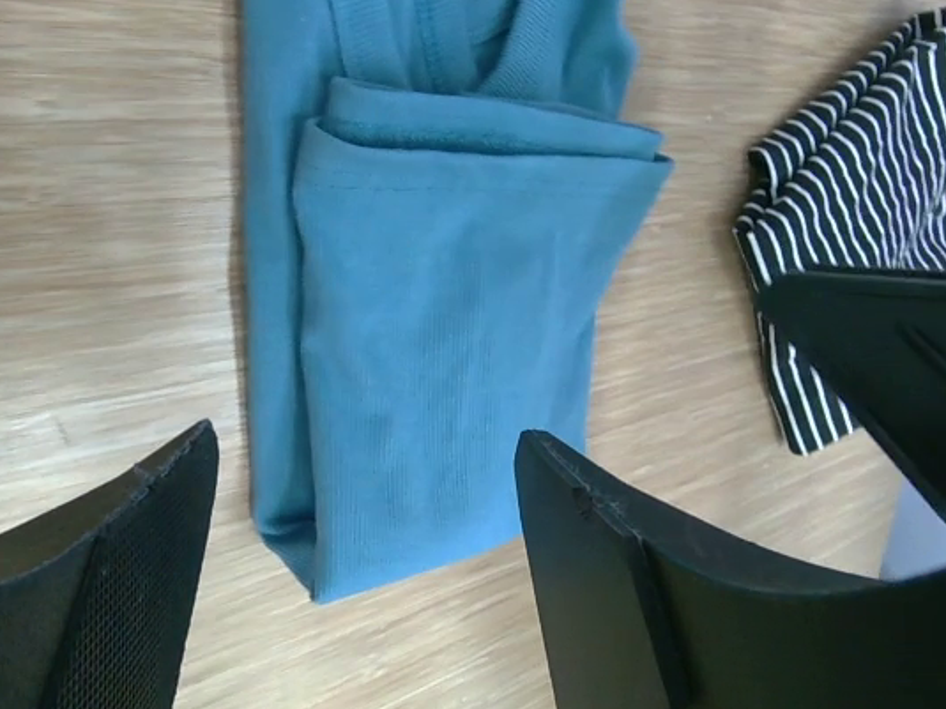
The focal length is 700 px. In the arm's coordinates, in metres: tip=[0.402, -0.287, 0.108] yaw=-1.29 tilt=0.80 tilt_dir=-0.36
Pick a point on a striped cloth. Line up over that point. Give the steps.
Striped cloth: pixel (851, 195)
Where the gripper would land: (223, 344)
Gap right in the image ≈ 0.318 m
Gap up in the image ≈ 0.045 m
Image right, in the arm's axes = (cos(yaw), sin(yaw)) = (cos(-1.29), sin(-1.29)) = (0.277, -0.961)
Image up, in the arm's axes = (-sin(yaw), cos(yaw)) = (0.961, 0.277)
Move = gap right × image right + gap up × image up = 0.318 × (0.277, -0.961) + 0.045 × (0.961, 0.277) = (0.131, -0.293) m
Target = tip + move = (0.402, -0.287) + (0.131, -0.293) = (0.533, -0.580) m
Length of the move = √(0.131² + (-0.293)²) = 0.321 m
Lined up to begin with (within 0.02 m)? 0.321 ≥ 0.02, so no
